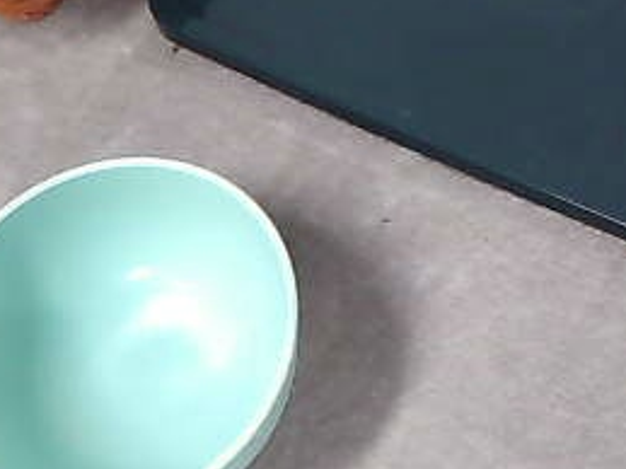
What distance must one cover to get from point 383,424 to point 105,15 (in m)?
0.22

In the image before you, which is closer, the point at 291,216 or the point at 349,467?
the point at 349,467

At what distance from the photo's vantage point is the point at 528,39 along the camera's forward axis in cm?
40.5

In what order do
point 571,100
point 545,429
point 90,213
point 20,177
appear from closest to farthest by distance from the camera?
point 545,429 → point 90,213 → point 571,100 → point 20,177

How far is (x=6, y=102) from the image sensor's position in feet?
1.46

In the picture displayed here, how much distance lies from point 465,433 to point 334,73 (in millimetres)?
147

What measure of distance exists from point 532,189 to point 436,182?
3.5 cm

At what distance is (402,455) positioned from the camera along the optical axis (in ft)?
1.13

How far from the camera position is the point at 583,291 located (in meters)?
0.36

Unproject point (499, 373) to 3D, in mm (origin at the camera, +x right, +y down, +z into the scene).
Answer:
(58, 44, 351)

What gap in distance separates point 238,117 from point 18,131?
0.306 feet

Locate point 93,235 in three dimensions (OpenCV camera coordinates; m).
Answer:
(-0.076, 0.000, 0.372)

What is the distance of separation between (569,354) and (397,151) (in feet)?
0.32

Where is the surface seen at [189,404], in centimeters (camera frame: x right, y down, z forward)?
(-4.1, 5.8, 36.3)

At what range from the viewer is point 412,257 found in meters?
0.38

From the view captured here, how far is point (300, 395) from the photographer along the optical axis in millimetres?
360

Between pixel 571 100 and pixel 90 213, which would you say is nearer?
pixel 90 213

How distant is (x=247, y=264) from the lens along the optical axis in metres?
0.35

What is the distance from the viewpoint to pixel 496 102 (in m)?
0.40

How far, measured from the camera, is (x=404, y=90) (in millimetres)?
404

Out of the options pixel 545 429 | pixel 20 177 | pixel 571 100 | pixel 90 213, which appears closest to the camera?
pixel 545 429

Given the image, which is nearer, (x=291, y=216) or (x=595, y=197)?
(x=595, y=197)
